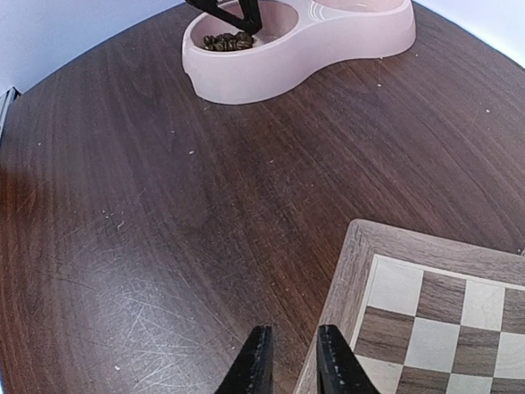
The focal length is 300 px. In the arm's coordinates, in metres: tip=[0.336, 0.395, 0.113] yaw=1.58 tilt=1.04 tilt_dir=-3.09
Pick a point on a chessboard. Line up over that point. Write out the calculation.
Chessboard: pixel (435, 314)
Spot straight below the gripper: (307, 352)
Error right in the picture ≈ 0.078 m
Error up in the picture ≈ 0.014 m
Picture right, in the arm's axes = (cos(yaw), sin(yaw)) = (cos(1.58), sin(1.58)) = (-0.009, 1.000)
Picture up, in the arm's axes = (-sin(yaw), cos(yaw)) = (-1.000, -0.009)
Move = error right × picture right + error up × picture up = 0.078 × (-0.009, 1.000) + 0.014 × (-1.000, -0.009) = (-0.015, 0.078) m
Target = tip + move = (0.336, 0.395) + (-0.015, 0.078) = (0.321, 0.473) m
Length of the move = √((-0.015)² + 0.078²) = 0.079 m
Lined up already (within 0.02 m)? 0.079 ≥ 0.02, so no
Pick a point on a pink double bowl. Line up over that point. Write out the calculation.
Pink double bowl: pixel (322, 22)
Spot straight below the gripper: (307, 352)
Error right in the picture ≈ 0.032 m
Error up in the picture ≈ 0.290 m
Picture right, in the arm's axes = (cos(yaw), sin(yaw)) = (cos(1.58), sin(1.58)) = (-0.009, 1.000)
Picture up, in the arm's axes = (-sin(yaw), cos(yaw)) = (-1.000, -0.009)
Move = error right × picture right + error up × picture up = 0.032 × (-0.009, 1.000) + 0.290 × (-1.000, -0.009) = (-0.290, 0.029) m
Target = tip + move = (0.336, 0.395) + (-0.290, 0.029) = (0.046, 0.424) m
Length of the move = √((-0.290)² + 0.029²) = 0.291 m
Lined up already (within 0.02 m)? 0.291 ≥ 0.02, so no
